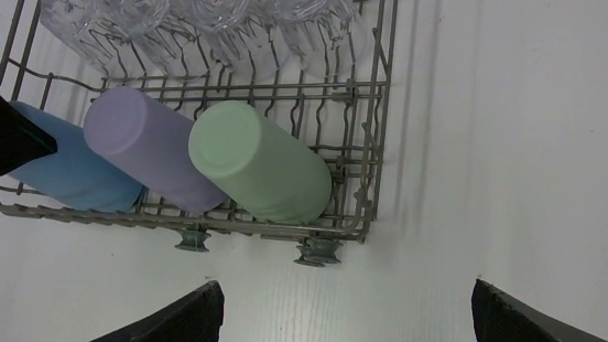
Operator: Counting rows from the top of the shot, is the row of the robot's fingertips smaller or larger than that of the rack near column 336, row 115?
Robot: larger
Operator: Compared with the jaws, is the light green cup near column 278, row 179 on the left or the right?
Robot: left
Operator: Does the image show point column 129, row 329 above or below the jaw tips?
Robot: below
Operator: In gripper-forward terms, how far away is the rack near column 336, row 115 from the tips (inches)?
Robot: 11.8 in
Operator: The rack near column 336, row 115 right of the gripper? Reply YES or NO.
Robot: NO
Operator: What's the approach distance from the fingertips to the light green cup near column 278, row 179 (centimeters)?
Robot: 16.5 cm
